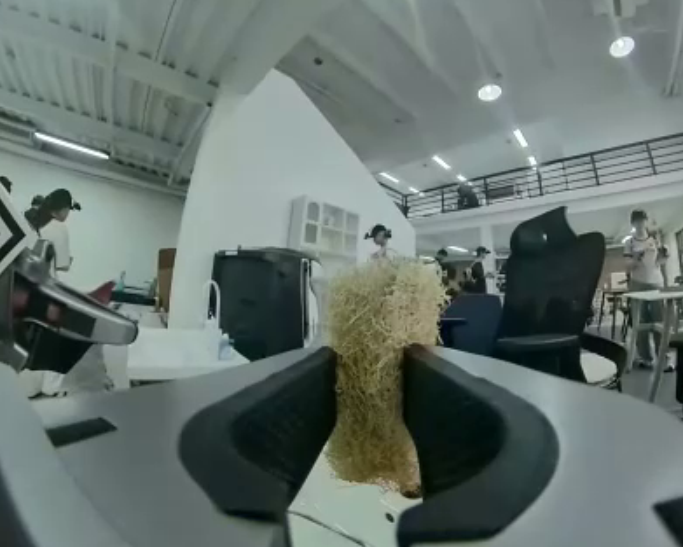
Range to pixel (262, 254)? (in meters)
1.67 m, roughly.
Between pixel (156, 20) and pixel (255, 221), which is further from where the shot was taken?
The more distant is pixel (255, 221).
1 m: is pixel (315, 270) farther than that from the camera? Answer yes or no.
yes
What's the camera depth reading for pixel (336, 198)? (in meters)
That's 3.68 m.
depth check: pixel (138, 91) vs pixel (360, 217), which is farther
Pixel (360, 217), I'd say.
